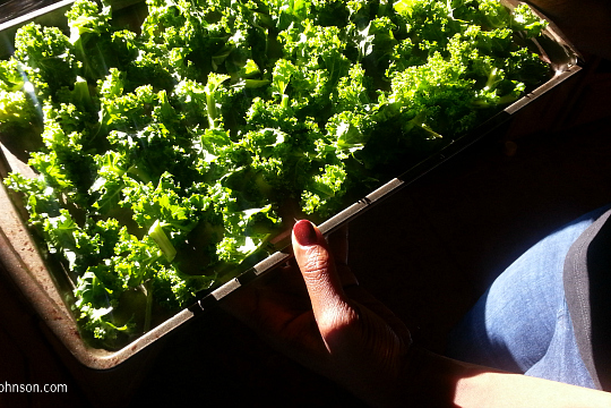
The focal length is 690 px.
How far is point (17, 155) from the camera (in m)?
0.452
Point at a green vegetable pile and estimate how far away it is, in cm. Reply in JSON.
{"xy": [243, 105], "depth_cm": 46.8}
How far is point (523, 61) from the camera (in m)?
0.499
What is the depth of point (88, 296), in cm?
38.8
